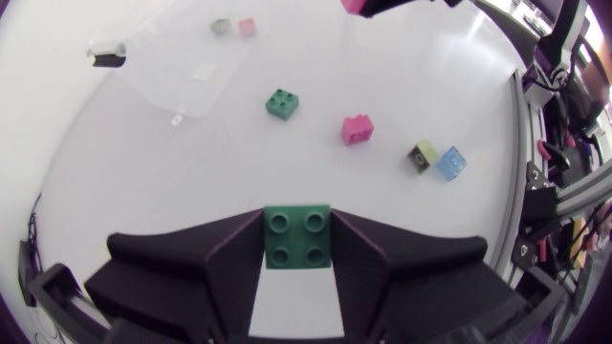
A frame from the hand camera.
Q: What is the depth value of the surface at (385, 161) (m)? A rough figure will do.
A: 0.25
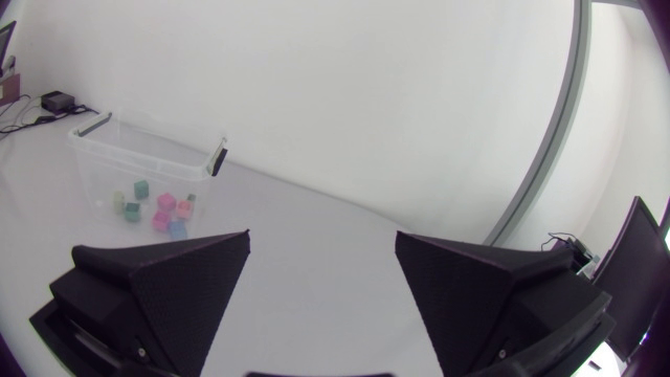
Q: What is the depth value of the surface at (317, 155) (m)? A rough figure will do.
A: 0.69
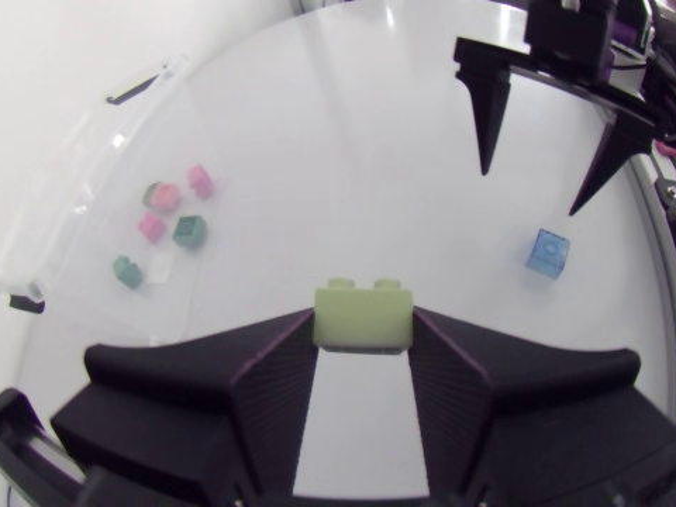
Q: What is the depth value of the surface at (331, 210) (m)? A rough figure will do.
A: 0.33
